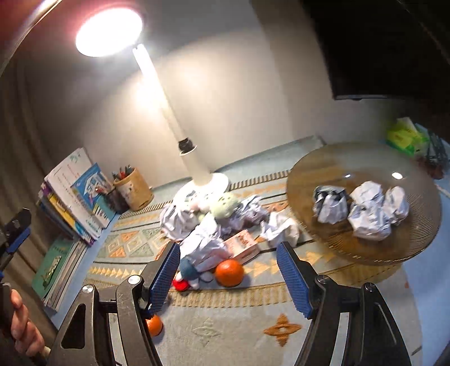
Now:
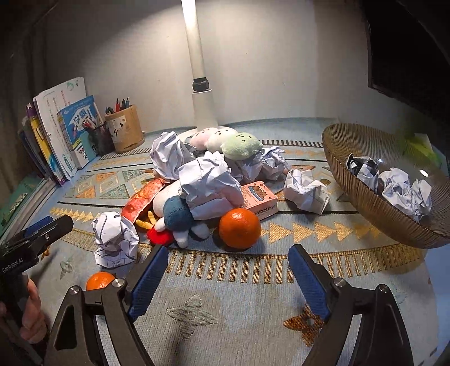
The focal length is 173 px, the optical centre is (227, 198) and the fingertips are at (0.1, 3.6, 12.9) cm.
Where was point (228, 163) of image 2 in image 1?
[218, 221]
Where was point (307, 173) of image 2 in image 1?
[283, 212]
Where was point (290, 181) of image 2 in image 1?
[262, 230]
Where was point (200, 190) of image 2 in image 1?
[197, 256]
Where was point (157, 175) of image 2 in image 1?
[169, 238]
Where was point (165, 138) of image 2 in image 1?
[167, 212]
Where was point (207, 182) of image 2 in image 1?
[200, 250]
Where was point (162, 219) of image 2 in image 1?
[180, 273]
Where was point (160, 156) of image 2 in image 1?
[168, 226]
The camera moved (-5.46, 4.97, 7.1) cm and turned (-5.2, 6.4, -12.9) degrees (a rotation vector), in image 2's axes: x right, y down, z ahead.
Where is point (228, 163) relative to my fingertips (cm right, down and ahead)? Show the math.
In image 1: (218, 221)
Lens distortion: small
With the camera's turn undone = (218, 221) rotated by (5.2, -6.4, 12.9) degrees = (196, 201)
Parallax in y = 201 - 163 = 38 px
Pixels from centre = 201 - 198 = 3 px
Depth = (focal length · move down - pixels from centre · move ahead) / parallax = (173 · 4.97 - 3 · 7.1) / 38 = (859.81 - 21.3) / 38 = 838.51 / 38 = 22.1 cm
Right of the camera = (x - centre x) · depth / focal length = (228 - 227) · 22.1 / 173 = 0.1 cm
Down from the camera = (y - centre y) · depth / focal length = (163 - 198) · 22.1 / 173 = -4.5 cm
From the fingertips = (right, down, depth) - fingertips = (0.1, -4.5, 22.1) - (0.1, 3.6, 12.9) = (0.0, -8.1, 9.2) cm
Between the fingers? no
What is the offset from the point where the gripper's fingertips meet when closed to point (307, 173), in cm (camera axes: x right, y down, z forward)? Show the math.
In image 1: (283, 212)
Lens distortion: too large to triangulate
Depth by eye ≈ 21.8 cm
Right of the camera ≈ 11.1 cm
Down from the camera ≈ -3.4 cm
From the fingertips = (right, down, depth) - fingertips = (11.1, -3.4, 21.8) - (0.1, 3.6, 12.9) = (11.0, -7.0, 8.9) cm
Between the fingers? no
